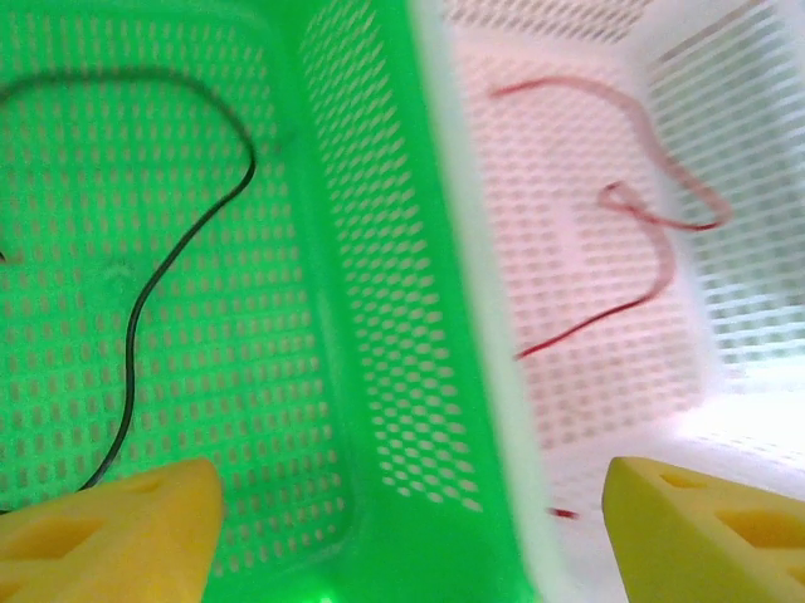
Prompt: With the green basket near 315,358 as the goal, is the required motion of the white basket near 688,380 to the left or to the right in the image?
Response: left

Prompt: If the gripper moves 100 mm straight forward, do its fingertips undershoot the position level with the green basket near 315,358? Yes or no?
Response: yes

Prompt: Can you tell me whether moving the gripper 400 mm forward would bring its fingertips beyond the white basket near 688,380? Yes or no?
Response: yes

